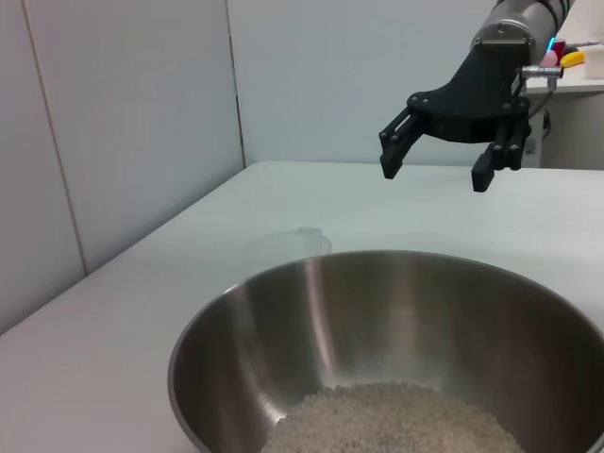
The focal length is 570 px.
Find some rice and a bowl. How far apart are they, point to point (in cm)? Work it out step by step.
Rice: at (374, 417), depth ≈ 36.8 cm
Bowl: at (466, 329), depth ≈ 37.7 cm
Gap in the image plane ≈ 8.2 cm
Depth gap = 37.7 - 36.8 = 0.9 cm
Total distance = sqrt(gap in the image plane^2 + depth gap^2) = sqrt(8.2^2 + 0.9^2) = 8.2 cm
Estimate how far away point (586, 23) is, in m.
2.23
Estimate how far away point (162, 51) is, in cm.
72.0
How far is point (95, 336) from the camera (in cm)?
49.2
